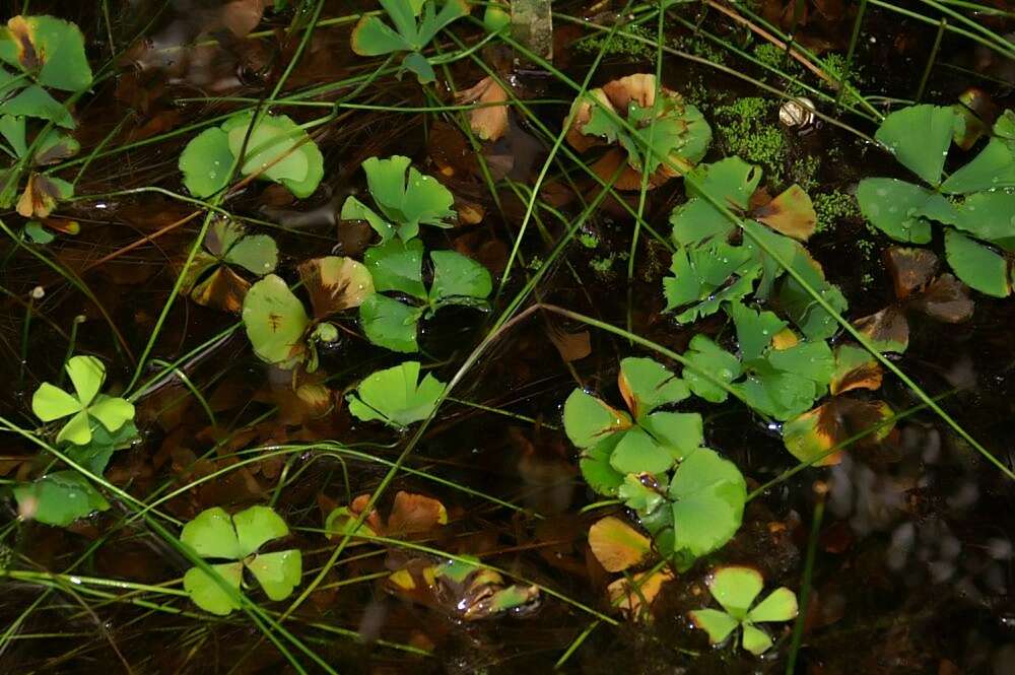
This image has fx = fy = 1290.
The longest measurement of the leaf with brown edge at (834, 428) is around 2.9 cm.
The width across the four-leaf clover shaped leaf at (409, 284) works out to 3.5 cm.
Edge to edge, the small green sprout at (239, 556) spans 2.9 cm.
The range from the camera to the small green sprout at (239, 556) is 32.4 cm.
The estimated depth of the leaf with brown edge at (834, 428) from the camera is 33.8 cm.
